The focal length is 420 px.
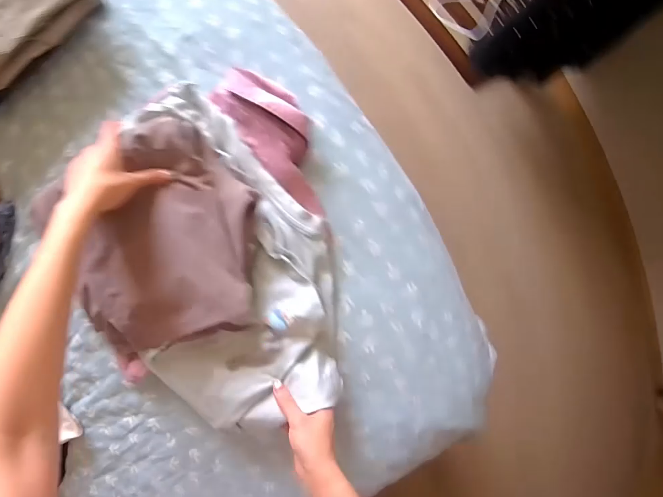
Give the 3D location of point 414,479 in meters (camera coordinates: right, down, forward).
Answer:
(0.276, 0.662, 1.085)

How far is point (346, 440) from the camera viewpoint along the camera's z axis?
0.52 m

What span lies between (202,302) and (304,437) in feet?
0.61

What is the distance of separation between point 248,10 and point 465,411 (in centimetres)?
63.5

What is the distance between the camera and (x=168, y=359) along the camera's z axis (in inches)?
18.07

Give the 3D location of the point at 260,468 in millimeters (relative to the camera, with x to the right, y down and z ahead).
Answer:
(-88, 295, 501)

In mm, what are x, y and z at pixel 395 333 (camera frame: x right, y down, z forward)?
(83, 104, 516)

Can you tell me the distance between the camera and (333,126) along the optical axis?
0.52 metres

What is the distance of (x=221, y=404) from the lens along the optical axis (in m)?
0.46

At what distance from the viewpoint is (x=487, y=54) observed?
1021 mm

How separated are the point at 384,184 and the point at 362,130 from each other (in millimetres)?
76

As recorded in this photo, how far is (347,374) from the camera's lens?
0.52 m

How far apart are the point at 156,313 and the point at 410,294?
308mm

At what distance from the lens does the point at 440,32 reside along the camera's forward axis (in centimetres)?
116.0

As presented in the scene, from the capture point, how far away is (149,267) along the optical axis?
42.8cm

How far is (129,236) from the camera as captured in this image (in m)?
0.43

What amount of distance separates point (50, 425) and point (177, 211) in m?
0.27
